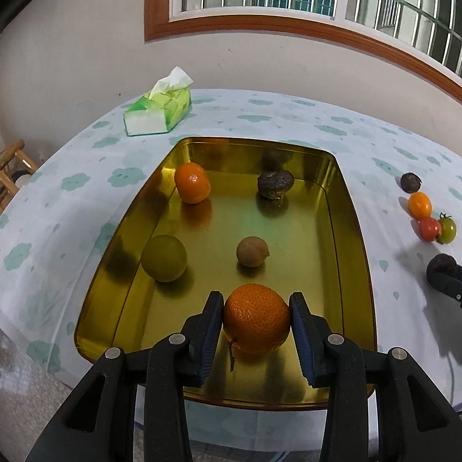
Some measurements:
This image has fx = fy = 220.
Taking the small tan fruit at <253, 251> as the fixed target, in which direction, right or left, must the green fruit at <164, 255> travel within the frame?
Right.
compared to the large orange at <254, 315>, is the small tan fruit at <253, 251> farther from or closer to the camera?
Farther.
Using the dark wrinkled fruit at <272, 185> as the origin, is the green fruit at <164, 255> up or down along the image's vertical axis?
Down.
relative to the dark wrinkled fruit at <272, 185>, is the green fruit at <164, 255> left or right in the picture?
Left.
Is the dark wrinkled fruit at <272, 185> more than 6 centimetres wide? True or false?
False.
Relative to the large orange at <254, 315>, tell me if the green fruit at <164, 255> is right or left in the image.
Left.
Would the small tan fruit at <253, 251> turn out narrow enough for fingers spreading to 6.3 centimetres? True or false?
True.
